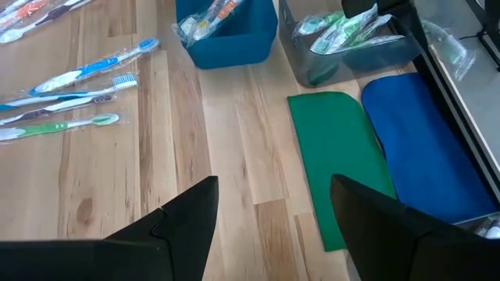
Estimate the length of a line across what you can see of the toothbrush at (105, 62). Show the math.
True size ~ 18.6 cm
Edges: (31, 94), (158, 41)
Size in the image = sqrt((158 - 31)**2 + (94 - 41)**2) = 138 px
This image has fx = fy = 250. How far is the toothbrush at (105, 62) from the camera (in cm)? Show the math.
Distance = focal length * true size / size in the image = 250 * 18.6 / 138 = 33.7 cm
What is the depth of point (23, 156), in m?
0.32
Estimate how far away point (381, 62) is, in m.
0.35
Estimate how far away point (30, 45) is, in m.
0.38
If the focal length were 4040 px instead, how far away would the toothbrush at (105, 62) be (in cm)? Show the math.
Distance = focal length * true size / size in the image = 4040 * 18.6 / 138 = 544.5 cm
